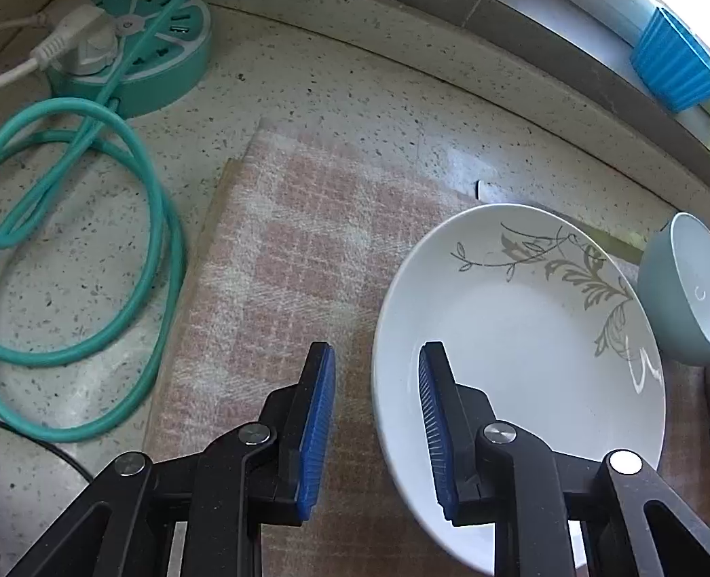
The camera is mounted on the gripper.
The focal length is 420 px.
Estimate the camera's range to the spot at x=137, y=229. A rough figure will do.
Approximately 19 centimetres.
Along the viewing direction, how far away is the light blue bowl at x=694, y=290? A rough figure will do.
Approximately 24 centimetres.
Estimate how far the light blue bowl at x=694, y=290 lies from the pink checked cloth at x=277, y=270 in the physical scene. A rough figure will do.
29 centimetres or so.
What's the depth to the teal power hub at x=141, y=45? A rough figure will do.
Maybe 18 centimetres.
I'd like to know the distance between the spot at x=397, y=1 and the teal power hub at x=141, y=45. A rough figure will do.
Approximately 19 centimetres.
